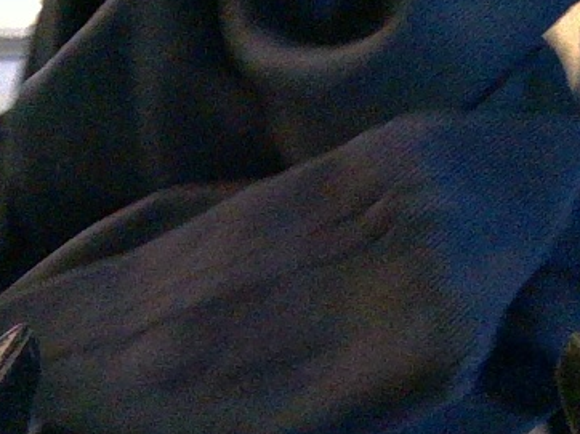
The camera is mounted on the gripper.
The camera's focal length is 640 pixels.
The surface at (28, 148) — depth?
approximately 7.0 inches

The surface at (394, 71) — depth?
approximately 4.9 inches

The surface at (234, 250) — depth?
approximately 5.3 inches

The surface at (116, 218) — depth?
approximately 6.3 inches

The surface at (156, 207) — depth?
approximately 6.1 inches

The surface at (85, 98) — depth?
approximately 6.6 inches

